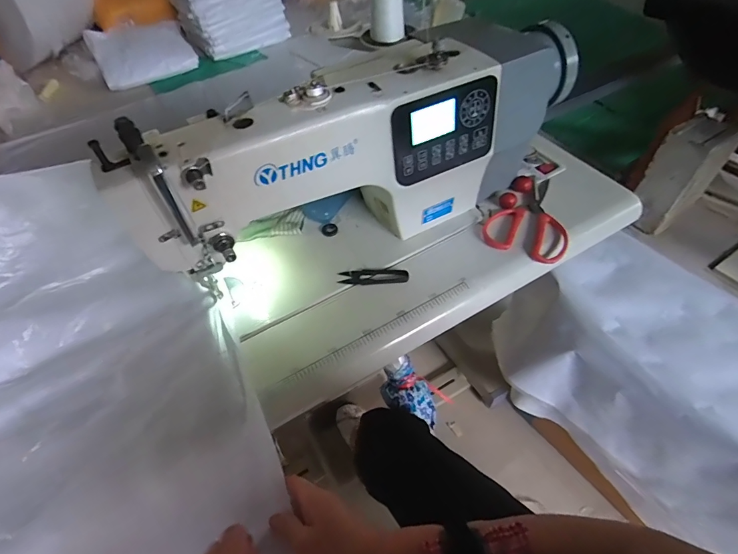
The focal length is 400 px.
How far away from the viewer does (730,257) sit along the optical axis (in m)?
1.408

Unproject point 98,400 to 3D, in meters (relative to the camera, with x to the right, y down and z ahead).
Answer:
(-0.305, 0.139, 0.457)

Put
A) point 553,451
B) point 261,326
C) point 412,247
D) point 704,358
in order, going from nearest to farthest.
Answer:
point 261,326 < point 412,247 < point 704,358 < point 553,451

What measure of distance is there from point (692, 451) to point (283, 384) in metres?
0.707

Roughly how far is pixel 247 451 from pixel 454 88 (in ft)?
1.549

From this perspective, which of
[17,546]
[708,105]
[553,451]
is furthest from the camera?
[708,105]

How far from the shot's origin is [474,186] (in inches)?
24.16

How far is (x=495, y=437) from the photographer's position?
1.151 metres

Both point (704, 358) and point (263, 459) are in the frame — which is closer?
point (263, 459)

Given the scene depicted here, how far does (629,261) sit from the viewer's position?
822 mm

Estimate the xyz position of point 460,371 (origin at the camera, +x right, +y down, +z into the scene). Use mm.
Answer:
(284, 293, 1251)

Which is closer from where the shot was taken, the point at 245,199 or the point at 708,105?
the point at 245,199

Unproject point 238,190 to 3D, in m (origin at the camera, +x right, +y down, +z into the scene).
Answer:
(-0.139, -0.092, 0.430)

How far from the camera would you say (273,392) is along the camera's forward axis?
0.476 metres

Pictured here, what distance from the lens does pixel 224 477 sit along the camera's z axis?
0.437 m

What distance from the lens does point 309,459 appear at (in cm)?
111.1

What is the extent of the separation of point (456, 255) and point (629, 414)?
48.5 cm

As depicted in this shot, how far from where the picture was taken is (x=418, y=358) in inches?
54.24

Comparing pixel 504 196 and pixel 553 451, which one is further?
pixel 553 451

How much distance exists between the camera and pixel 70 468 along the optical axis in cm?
41.7

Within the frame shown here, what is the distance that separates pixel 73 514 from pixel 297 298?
0.324m

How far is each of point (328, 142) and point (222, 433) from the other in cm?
34.5

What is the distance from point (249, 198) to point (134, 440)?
0.292 meters
